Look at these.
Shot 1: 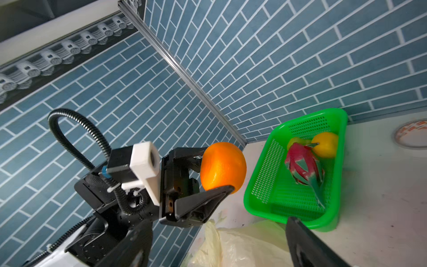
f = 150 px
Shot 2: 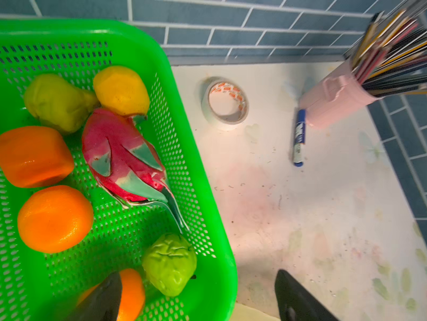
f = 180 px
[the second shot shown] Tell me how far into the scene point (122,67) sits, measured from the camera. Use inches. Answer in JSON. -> {"result_in": 9.9}
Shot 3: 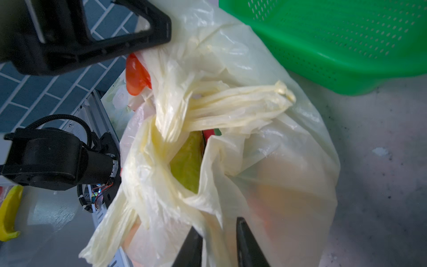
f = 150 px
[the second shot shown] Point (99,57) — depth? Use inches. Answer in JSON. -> {"result_in": 9.8}
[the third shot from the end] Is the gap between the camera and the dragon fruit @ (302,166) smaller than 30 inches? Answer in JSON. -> {"result": true}
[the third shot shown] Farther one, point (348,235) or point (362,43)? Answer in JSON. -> {"result": "point (362,43)"}
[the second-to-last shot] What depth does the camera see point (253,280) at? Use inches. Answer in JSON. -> {"result_in": 12.0}
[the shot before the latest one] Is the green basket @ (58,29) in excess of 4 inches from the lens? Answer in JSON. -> {"result": true}
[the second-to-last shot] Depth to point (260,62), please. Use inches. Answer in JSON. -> {"result_in": 18.8}
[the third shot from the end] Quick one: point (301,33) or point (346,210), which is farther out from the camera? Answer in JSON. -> {"result": "point (301,33)"}
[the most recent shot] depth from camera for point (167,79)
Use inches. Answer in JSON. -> {"result_in": 4.1}
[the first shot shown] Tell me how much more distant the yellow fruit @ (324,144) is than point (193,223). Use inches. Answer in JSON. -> {"result_in": 10.1}
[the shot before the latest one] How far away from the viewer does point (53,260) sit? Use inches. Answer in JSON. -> {"result_in": 8.3}
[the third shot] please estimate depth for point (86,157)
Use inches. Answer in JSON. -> {"result_in": 11.2}
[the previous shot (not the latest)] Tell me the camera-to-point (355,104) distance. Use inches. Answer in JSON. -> {"result_in": 14.9}
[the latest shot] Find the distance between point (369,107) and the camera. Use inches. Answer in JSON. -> {"result_in": 7.7}
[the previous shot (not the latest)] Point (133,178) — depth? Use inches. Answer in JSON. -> {"result_in": 8.2}
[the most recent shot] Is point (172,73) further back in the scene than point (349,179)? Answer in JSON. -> {"result": false}
